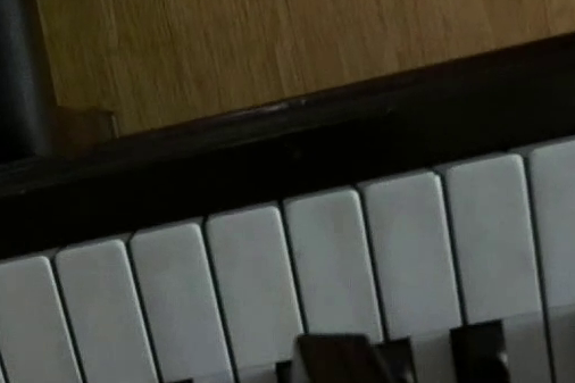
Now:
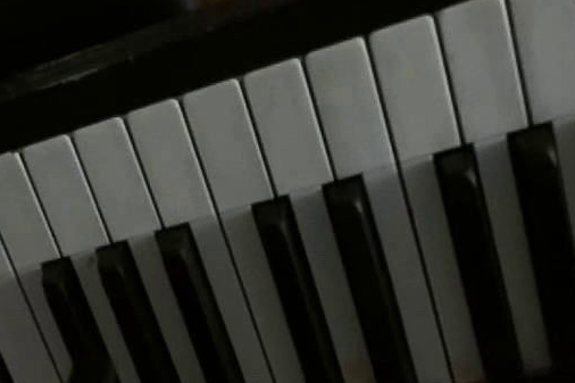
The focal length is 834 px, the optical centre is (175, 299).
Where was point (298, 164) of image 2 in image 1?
[117, 361]
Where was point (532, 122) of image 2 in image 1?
[388, 337]
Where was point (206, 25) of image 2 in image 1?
[18, 185]
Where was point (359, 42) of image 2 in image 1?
[194, 227]
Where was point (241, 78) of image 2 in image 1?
[53, 255]
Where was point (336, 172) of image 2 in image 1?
[162, 374]
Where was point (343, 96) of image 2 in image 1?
[173, 286]
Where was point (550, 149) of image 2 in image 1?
[408, 370]
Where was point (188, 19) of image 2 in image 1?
[8, 174]
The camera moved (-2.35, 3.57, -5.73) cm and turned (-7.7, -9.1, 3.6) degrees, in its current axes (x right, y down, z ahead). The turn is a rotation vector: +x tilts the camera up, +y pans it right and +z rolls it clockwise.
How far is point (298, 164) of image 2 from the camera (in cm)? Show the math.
Match in image 1: (117, 361)
Lens distortion: small
With the camera's turn undone = (117, 361) rotated by (7.7, 9.1, -3.6) degrees = (250, 248)
Shift in y = 248 - 164 = 84 px
Pixels from centre = 248 - 299 = -51 px
Depth = (focal length × move down - pixels from centre × move ahead) / shift = (834 × 3.57 - (-51) × (-5.73)) / 84 = (2977.38 - 292.23) / 84 = 2685.15 / 84 = 32.0 cm
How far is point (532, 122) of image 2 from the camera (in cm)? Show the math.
Match in image 1: (388, 337)
Lens distortion: small
With the camera's turn undone = (388, 337) rotated by (7.7, 9.1, -3.6) degrees = (536, 205)
Shift in y = 205 - 122 = 83 px
Pixels from centre = 205 - 299 = -94 px
Depth = (focal length × move down - pixels from centre × move ahead) / shift = (834 × 3.57 - (-94) × (-5.73)) / 83 = (2977.38 - 538.62) / 83 = 2438.76 / 83 = 29.4 cm
